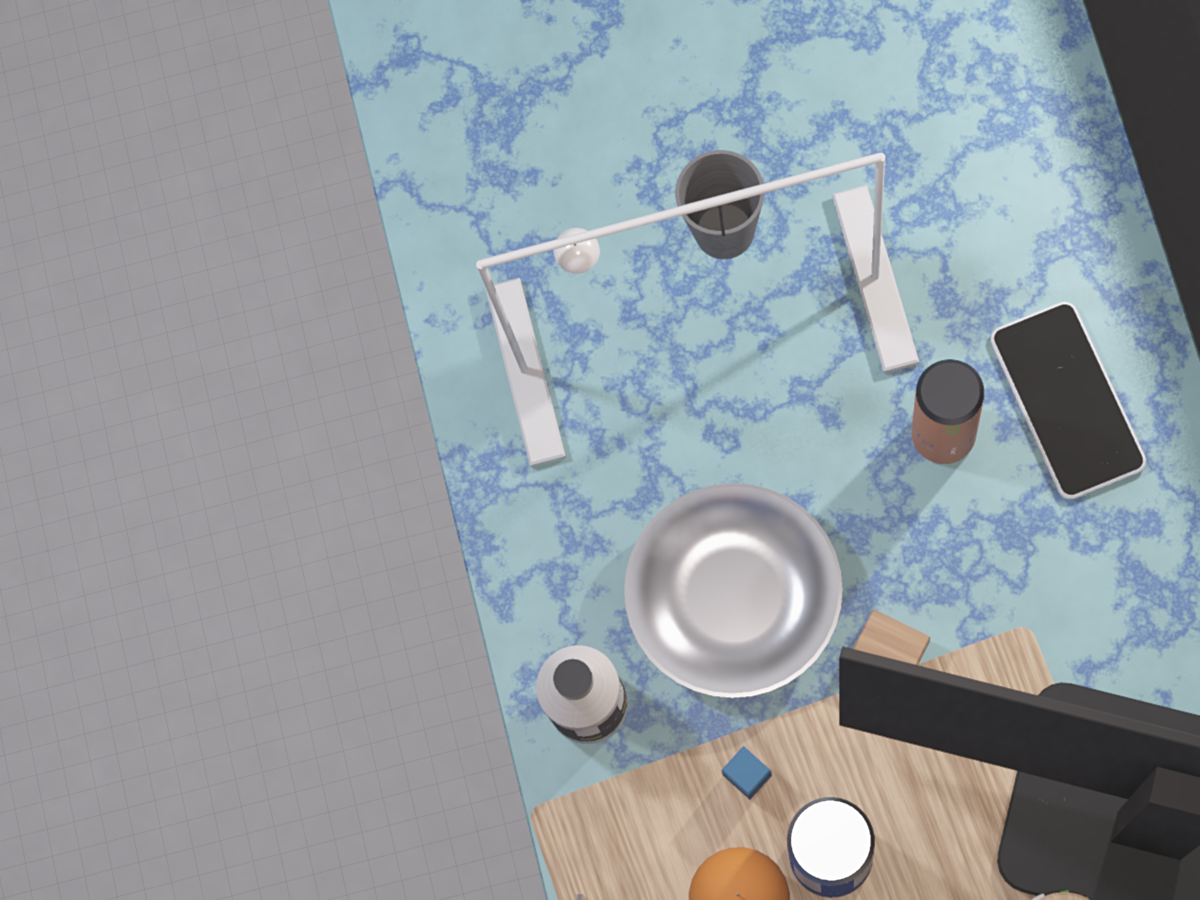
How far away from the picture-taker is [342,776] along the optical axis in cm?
298.5

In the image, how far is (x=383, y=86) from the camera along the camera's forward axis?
7.585 ft

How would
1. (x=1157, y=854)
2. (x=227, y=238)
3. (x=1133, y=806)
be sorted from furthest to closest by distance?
(x=227, y=238) > (x=1157, y=854) > (x=1133, y=806)

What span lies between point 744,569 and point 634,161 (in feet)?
1.205

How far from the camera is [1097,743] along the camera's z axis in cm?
181.9

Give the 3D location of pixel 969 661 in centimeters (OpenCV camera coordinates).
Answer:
(29.7, 17.0, 214.6)

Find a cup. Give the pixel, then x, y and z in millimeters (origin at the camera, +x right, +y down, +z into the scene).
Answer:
[714, 182], at (89, -208, 2083)

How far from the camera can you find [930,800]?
2.122 meters

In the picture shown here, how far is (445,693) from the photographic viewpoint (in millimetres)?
2998

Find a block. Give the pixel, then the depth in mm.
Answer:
(746, 772), 2103 mm

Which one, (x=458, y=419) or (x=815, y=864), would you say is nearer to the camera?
(x=815, y=864)

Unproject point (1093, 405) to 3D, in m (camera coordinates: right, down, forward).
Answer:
(0.402, -0.036, 2.181)

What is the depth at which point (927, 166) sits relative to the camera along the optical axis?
88.65 inches

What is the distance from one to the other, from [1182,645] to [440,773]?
1.078 metres

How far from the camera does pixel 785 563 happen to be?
7.134 ft

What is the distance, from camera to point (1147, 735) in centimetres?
173.5

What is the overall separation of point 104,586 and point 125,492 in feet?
0.367

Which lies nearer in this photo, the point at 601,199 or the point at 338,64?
the point at 601,199

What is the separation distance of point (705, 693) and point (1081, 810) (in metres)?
0.309
